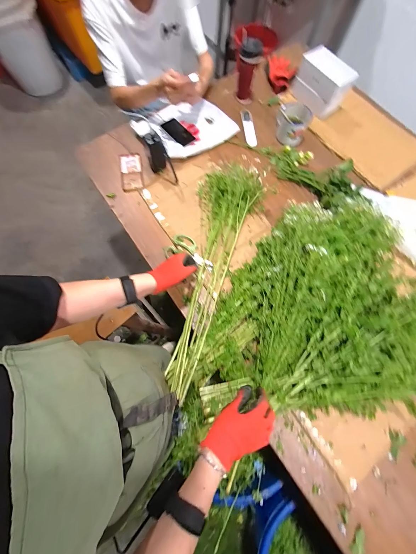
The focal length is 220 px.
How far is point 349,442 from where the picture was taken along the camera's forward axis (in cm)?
59.4

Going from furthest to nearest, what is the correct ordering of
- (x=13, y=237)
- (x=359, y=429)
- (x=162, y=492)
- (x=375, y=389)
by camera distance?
(x=13, y=237) → (x=359, y=429) → (x=375, y=389) → (x=162, y=492)

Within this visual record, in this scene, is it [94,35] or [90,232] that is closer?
[94,35]

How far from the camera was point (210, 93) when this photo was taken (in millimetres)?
996

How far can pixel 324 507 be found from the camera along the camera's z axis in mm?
547

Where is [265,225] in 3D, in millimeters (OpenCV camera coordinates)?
(202, -181, 783)

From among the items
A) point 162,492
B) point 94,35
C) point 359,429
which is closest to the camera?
point 162,492

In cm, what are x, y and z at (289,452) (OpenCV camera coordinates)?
(21.4, 46.2, 58.5)

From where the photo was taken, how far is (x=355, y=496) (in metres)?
0.579

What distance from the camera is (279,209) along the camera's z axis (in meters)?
0.808

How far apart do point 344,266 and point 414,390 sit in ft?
1.070

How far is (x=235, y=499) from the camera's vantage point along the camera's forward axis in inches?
28.53

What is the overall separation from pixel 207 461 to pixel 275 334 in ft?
1.002

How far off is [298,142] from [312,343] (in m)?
0.798

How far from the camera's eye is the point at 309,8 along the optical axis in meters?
1.417

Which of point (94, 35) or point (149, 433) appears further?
point (94, 35)

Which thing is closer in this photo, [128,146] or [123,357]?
[123,357]

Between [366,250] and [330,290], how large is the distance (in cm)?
14.3

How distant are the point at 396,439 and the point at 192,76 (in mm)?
1191

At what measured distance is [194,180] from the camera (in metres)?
0.817

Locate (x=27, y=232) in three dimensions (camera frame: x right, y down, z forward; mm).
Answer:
(-1274, -316, 1573)

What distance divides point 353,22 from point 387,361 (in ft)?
6.979

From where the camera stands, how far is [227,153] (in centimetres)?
88.3
